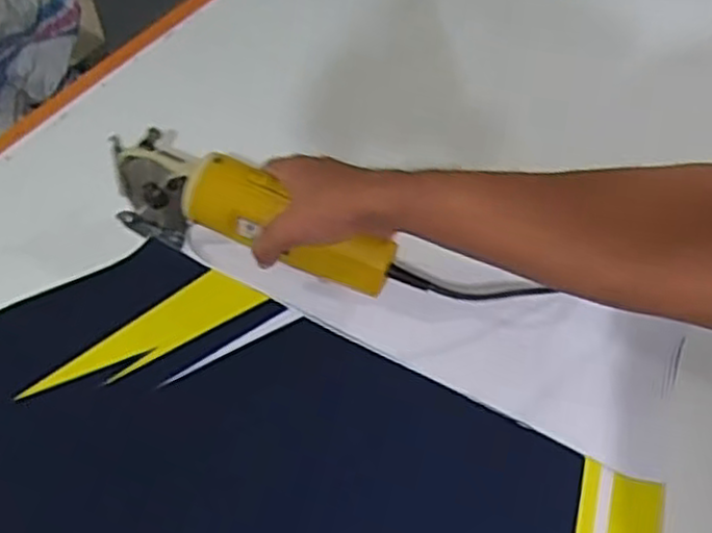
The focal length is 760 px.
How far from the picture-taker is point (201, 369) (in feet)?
1.946

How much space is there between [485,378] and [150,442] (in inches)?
10.20

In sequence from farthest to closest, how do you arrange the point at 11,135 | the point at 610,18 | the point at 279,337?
the point at 610,18 → the point at 11,135 → the point at 279,337

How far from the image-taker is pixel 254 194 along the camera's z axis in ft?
1.919

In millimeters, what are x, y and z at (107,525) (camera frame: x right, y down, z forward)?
(-171, 178, 521)

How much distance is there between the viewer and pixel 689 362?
23.47 inches

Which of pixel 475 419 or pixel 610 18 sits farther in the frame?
pixel 610 18

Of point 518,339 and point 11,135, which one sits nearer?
point 518,339

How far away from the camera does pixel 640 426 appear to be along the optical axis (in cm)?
57.0

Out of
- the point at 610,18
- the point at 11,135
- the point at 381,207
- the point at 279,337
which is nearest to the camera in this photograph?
the point at 381,207

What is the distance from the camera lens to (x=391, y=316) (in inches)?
24.38

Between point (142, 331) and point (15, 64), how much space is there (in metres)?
1.122

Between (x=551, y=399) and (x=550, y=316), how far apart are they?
0.226 ft

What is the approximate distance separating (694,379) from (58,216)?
548mm

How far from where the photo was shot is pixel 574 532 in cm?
53.8

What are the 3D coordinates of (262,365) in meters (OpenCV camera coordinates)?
(-0.073, 0.078, 0.595)

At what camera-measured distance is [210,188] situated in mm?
592

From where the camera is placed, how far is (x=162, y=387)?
0.585 metres

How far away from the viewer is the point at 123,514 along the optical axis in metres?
0.528

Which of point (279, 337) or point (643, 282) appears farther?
point (279, 337)

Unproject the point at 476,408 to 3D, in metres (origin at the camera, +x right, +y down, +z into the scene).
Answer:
(0.092, 0.109, 0.581)

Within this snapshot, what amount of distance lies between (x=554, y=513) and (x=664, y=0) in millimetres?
704

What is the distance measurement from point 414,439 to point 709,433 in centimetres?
22.0
